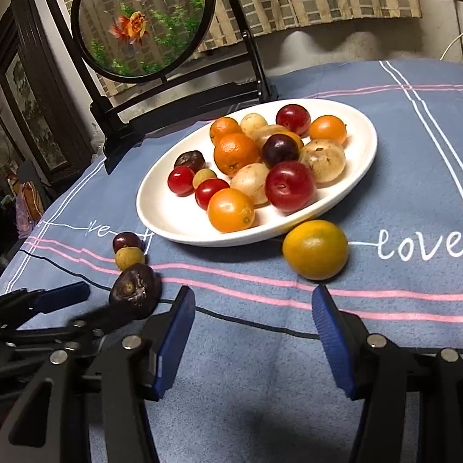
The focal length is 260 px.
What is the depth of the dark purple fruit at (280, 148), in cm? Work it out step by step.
Physical size ~ 3.1 cm
Edges: (261, 154), (296, 144)
Apparent size = sqrt((296 - 261)**2 + (154 - 144)**2) = 36 px
Depth = focal length * physical size / apparent size = 260 * 3.1 / 36 = 22.4 cm
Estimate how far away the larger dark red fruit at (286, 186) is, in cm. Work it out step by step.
Physical size ~ 3.7 cm
Edges: (265, 186), (315, 186)
Apparent size = 315 - 265 = 50 px
Depth = focal length * physical size / apparent size = 260 * 3.7 / 50 = 19.2 cm
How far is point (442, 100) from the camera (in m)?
0.248
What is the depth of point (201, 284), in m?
0.193
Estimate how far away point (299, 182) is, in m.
0.183
